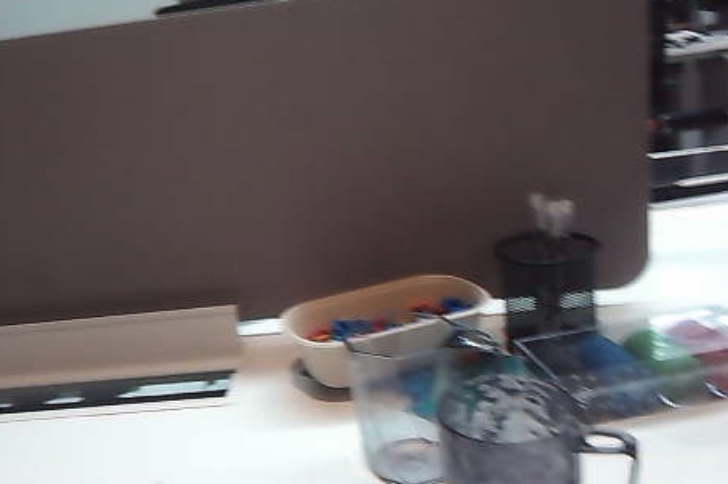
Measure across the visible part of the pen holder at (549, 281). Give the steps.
Physical span ≈ 8.0 cm
Edge pixels: (502, 289), (594, 276)
Span in the image = √((594 − 502)² + (289 − 276)²) = 93 px
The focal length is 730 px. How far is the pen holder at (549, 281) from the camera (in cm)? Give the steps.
Distance from the camera = focal length × physical span / span in the image = 730 × 8.0 / 93 = 62.8 cm
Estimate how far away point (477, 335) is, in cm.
50.1
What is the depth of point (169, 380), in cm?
72.6
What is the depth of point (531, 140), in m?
0.69
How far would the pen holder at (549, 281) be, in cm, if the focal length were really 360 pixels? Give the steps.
Distance from the camera = focal length × physical span / span in the image = 360 × 8.0 / 93 = 31.0 cm
